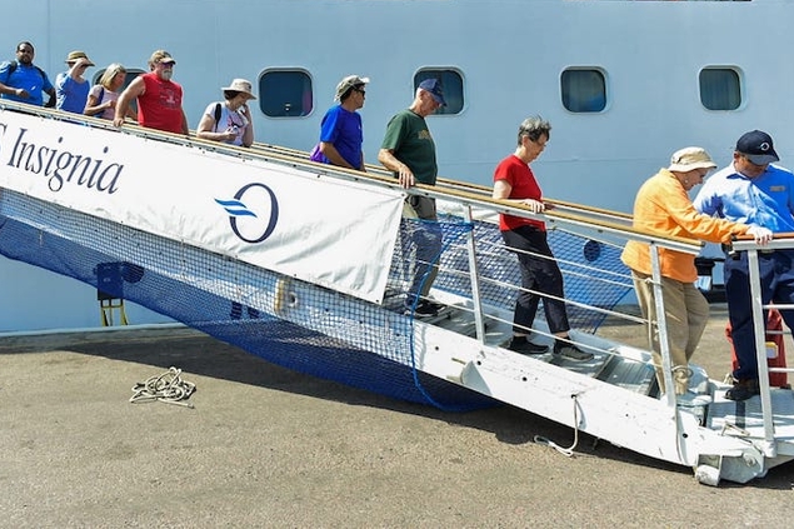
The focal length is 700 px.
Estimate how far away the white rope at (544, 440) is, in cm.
395.1
